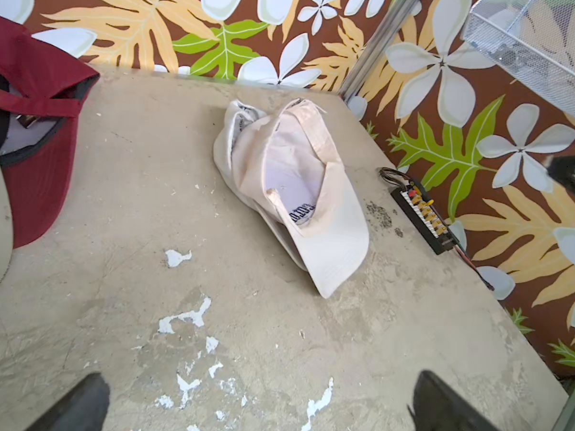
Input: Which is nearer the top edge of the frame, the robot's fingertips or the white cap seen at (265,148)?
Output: The white cap seen at (265,148)
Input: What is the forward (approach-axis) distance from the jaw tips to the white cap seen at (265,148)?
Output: About 31.7 cm
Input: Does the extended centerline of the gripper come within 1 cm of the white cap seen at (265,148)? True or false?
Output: False
